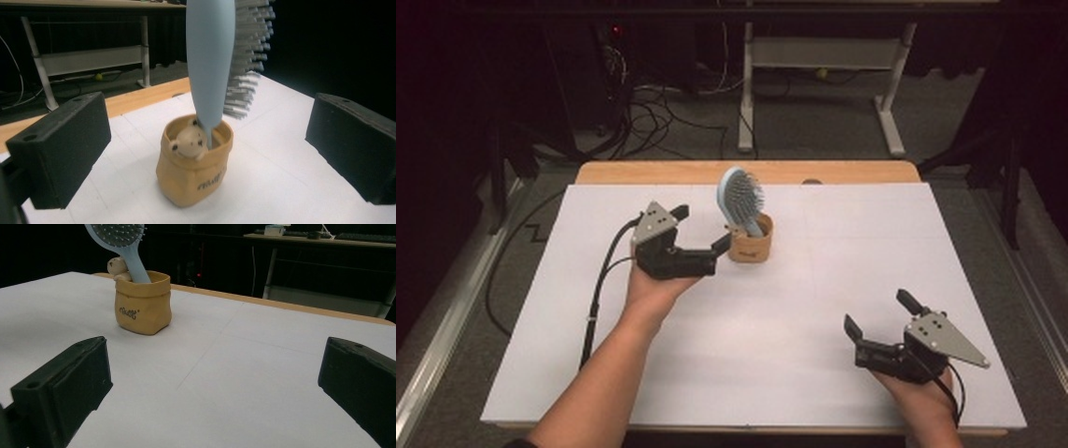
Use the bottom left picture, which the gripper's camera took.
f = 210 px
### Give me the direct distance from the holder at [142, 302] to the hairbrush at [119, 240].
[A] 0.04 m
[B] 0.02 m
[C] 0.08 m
C

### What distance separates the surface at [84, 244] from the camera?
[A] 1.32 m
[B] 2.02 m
A

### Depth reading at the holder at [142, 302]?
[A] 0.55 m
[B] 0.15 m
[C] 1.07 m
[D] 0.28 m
D

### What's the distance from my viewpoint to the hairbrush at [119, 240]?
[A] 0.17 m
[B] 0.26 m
B

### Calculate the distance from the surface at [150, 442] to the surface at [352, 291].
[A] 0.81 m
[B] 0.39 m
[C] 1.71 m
C

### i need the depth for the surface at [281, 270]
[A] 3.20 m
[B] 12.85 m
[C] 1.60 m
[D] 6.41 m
C

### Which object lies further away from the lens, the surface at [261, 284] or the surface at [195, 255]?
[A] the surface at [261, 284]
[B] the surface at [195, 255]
B

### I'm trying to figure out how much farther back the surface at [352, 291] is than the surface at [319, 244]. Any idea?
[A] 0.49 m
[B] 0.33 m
A

